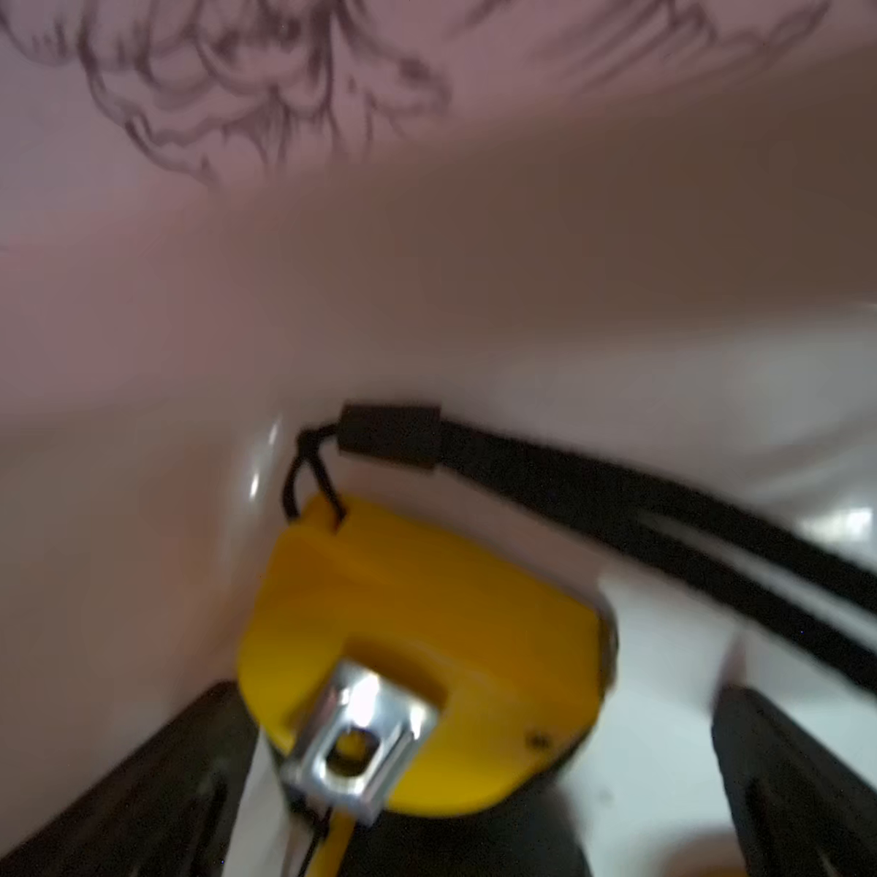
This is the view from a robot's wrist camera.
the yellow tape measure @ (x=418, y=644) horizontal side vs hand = left
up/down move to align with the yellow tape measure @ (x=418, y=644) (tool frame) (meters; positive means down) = -0.029
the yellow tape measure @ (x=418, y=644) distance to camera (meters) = 0.073
